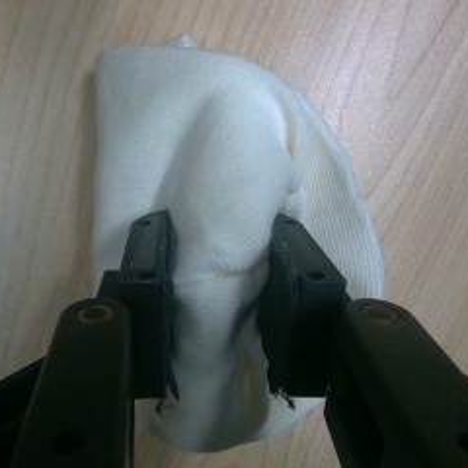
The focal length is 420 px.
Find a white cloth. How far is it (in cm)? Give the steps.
Location: (221, 151)
Edges: (174, 43), (284, 425)
Size in the image = √((284 − 174)² + (425 − 43)²) = 398 px
True size ≈ 9.2 cm
Distance from the camera = focal length × true size / size in the image = 420 × 9.2 / 398 = 9.7 cm
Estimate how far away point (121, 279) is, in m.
0.077
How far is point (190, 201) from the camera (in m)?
0.094
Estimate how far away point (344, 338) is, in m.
0.071
